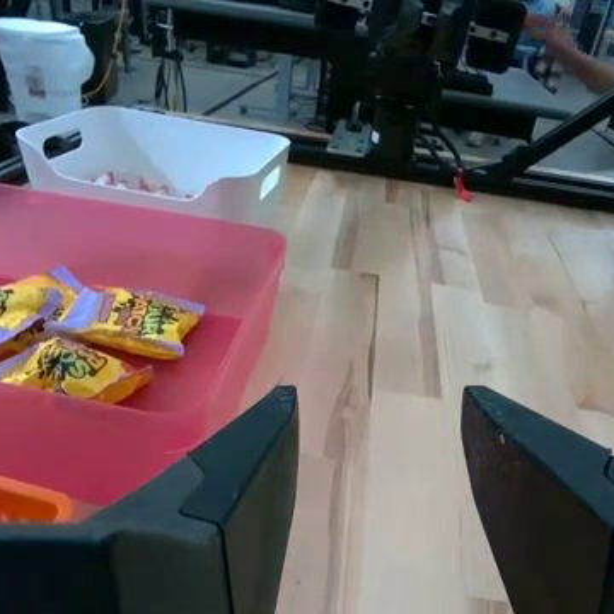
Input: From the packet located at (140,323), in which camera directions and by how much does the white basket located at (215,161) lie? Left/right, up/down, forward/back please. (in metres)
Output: Right by 0.004 metres, up by 0.151 metres and forward by 0.196 metres
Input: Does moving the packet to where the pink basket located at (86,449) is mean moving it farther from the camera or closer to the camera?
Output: Closer
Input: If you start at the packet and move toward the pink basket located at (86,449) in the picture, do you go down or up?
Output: Down
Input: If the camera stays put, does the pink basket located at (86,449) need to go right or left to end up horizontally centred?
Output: Right
